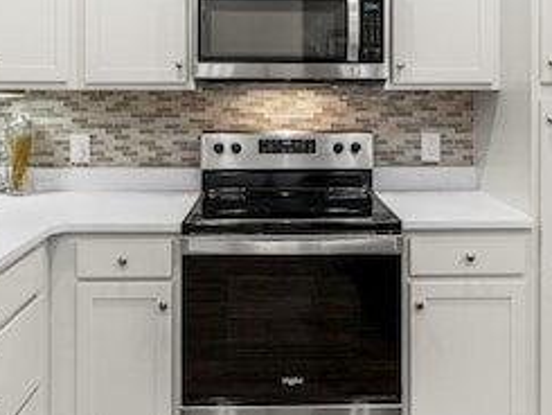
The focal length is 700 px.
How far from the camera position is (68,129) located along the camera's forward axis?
3046 millimetres

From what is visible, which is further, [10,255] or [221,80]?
[221,80]

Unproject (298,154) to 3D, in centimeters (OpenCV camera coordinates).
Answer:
(10, -23, 293)

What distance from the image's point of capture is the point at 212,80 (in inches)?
103

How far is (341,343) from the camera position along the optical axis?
2.47 meters

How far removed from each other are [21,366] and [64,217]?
53cm

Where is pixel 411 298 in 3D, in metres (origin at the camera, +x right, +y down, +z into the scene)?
(0.47, 0.31, 2.51)

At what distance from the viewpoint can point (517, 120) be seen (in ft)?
8.43

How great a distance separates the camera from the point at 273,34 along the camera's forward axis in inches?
102

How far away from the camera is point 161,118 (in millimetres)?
3034

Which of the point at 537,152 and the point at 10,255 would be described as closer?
the point at 10,255

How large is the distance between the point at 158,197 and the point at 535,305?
1.50 meters

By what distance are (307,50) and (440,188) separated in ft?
3.04

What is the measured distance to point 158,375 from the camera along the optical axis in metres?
2.54

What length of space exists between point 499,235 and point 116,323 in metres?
1.37

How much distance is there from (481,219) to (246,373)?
967mm

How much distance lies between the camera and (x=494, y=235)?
8.17 feet

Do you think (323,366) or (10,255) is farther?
(323,366)

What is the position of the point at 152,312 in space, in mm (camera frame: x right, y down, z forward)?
(-424, 347, 2504)

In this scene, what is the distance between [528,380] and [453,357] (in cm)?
27

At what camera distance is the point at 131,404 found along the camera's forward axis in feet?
8.40
